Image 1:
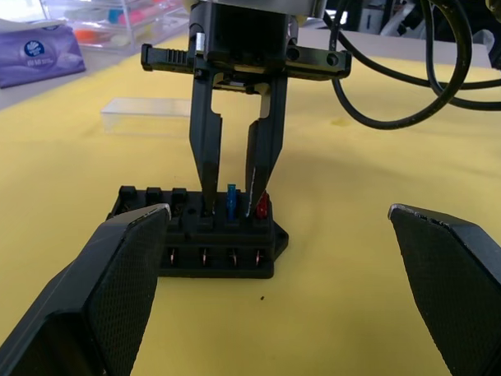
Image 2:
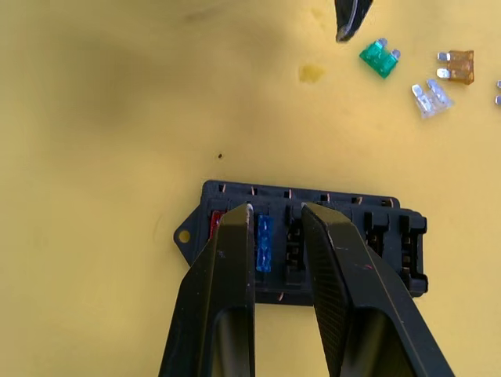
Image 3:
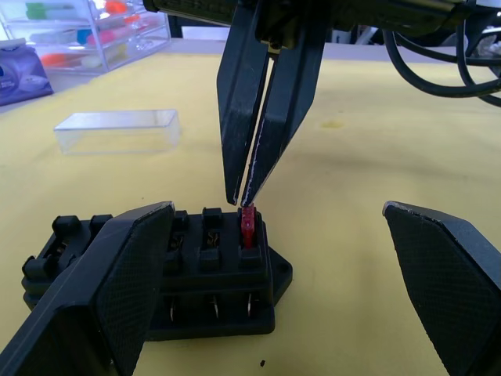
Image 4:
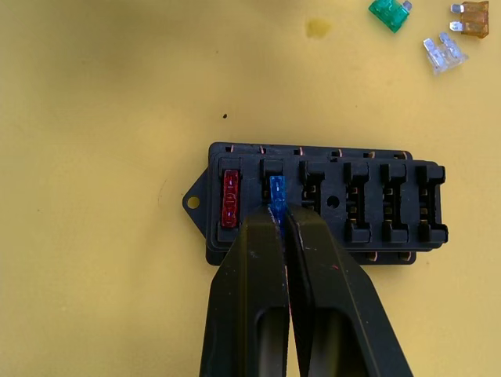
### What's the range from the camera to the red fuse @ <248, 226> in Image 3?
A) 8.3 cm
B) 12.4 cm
B

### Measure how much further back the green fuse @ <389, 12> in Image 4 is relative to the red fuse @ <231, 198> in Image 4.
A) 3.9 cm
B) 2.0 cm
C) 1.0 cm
A

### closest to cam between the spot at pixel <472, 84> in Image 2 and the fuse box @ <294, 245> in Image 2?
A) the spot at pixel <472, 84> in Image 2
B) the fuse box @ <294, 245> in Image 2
B

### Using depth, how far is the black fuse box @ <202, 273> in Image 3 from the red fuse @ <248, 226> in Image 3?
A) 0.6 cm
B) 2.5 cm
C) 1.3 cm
B

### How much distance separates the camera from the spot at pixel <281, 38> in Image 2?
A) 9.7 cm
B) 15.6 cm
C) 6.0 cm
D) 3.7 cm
B

